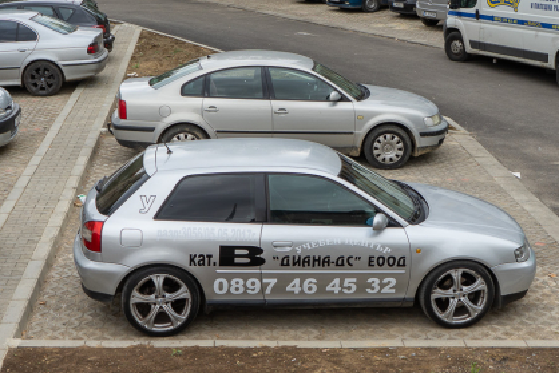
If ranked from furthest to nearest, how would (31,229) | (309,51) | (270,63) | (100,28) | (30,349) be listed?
(309,51)
(100,28)
(270,63)
(31,229)
(30,349)

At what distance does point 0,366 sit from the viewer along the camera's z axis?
24.0 feet

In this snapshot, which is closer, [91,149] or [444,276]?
[444,276]

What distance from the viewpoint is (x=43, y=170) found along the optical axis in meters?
12.6

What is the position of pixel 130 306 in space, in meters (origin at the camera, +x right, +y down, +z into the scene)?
(-1.20, 0.97, 7.85)

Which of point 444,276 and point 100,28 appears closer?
point 444,276

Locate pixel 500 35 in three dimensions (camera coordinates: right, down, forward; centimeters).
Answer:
(448, -306, 1916)

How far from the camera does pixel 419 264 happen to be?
25.6 feet

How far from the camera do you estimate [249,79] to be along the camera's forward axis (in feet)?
40.5

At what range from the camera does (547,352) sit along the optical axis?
7462mm

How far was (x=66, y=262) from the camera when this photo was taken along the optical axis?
961cm

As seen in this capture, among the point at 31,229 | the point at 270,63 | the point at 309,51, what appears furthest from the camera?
the point at 309,51

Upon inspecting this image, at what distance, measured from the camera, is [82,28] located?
58.5ft

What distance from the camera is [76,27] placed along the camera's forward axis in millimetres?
17824

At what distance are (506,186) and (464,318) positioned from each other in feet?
14.1

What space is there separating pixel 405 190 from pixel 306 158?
1140 millimetres

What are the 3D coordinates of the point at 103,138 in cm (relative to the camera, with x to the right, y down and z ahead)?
(-263, -73, 1442)

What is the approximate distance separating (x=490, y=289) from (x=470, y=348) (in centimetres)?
61

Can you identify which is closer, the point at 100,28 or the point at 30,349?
the point at 30,349

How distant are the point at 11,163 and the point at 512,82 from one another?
1028cm

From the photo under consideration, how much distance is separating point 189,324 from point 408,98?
606 centimetres

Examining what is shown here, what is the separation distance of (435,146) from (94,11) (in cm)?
1132

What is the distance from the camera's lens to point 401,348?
7584 millimetres
